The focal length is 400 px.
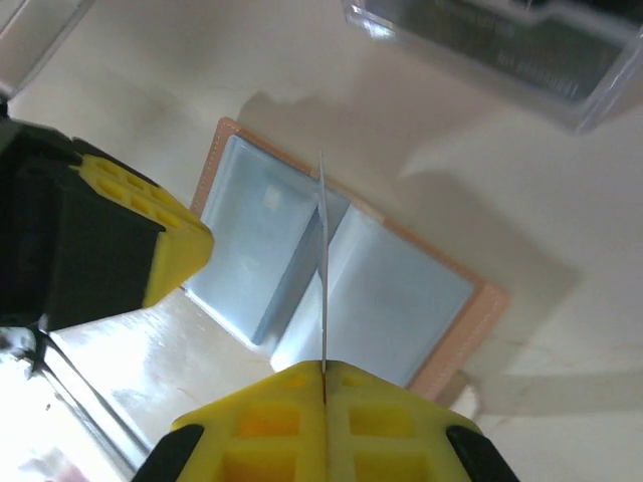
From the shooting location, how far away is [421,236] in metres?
0.166

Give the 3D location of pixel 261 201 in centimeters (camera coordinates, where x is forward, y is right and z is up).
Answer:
(18.7, -2.7, 1.9)

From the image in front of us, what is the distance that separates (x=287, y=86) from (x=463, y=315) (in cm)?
13.0

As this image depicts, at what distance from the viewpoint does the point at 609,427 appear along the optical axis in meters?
0.142

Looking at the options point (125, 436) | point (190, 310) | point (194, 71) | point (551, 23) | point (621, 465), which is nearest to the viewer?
point (551, 23)

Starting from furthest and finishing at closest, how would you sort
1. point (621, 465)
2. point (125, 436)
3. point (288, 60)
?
point (125, 436), point (288, 60), point (621, 465)

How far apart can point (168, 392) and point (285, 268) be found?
0.491ft

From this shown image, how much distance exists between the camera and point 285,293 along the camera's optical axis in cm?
19.2

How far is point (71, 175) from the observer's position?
0.138 metres

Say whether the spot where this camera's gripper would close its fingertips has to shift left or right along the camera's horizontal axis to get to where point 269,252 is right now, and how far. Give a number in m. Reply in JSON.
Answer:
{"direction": "left", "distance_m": 0.025}

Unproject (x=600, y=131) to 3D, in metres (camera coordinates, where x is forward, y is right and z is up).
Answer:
(0.131, 0.094, 0.037)

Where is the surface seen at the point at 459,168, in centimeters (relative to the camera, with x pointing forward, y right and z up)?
(15.4, 5.5, 2.9)

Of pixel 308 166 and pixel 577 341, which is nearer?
pixel 577 341

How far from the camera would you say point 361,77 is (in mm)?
168

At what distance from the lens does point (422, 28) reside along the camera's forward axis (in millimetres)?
151

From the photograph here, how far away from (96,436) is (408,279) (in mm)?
305

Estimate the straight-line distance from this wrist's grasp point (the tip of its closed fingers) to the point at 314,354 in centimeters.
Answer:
10.0

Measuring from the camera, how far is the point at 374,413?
7.1 centimetres

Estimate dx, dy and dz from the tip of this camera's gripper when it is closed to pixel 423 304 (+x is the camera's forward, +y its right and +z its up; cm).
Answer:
(7.6, 4.3, 0.6)

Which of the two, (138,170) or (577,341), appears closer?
(577,341)

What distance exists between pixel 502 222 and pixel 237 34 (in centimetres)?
15.3

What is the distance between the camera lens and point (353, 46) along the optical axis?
16.8cm

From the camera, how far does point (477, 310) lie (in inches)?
6.26

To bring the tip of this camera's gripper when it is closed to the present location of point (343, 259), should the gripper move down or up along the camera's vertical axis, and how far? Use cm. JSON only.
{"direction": "up", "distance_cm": 2.5}

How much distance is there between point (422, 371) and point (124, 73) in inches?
9.45

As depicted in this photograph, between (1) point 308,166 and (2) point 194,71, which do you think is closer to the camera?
(1) point 308,166

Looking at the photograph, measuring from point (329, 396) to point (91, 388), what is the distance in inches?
12.58
